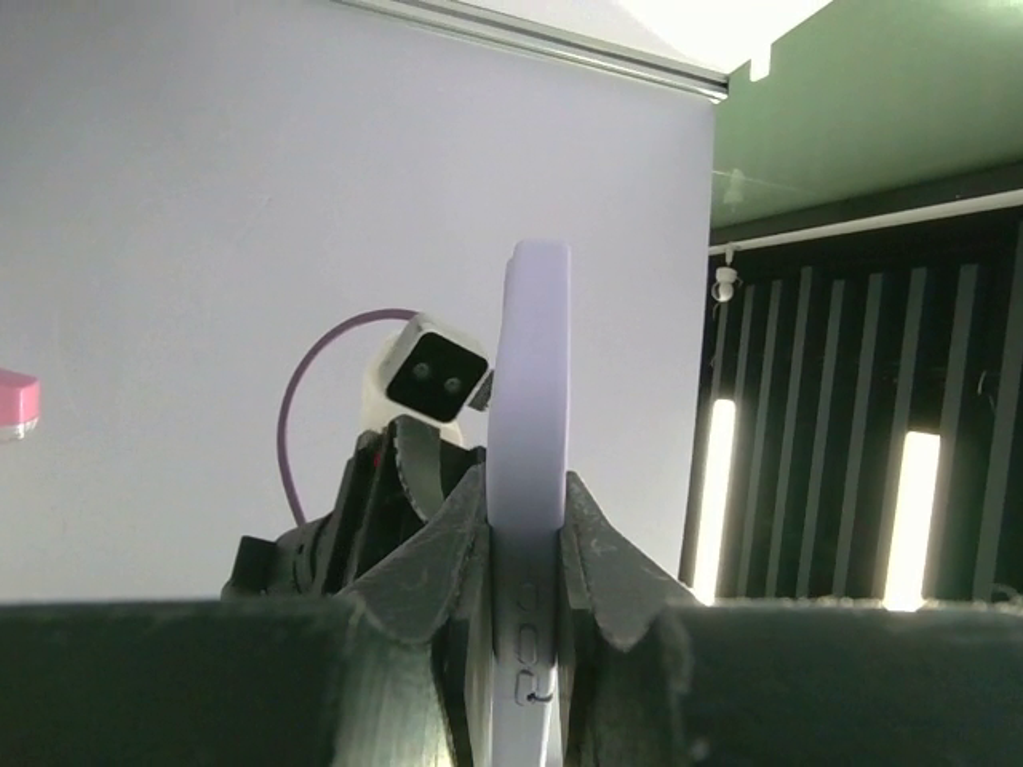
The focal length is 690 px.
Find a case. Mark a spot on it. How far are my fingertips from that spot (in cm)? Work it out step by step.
Where the fingertips would meet: pixel (527, 477), depth ≈ 14.9 cm
Case: pixel (529, 368), depth ≈ 11.5 cm
Forward = object depth - fingertip depth = 11.5 - 14.9 = -3.4 cm
Right of the fingertips ≈ 0.1 cm
Down from the fingertips ≈ -2.2 cm
Total distance = √(forward² + right² + down²) = √((-3.4)² + 0.1² + (-2.2)²) = 4.1 cm
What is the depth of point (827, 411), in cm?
229.1
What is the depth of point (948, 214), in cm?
182.8
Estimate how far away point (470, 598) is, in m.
0.080
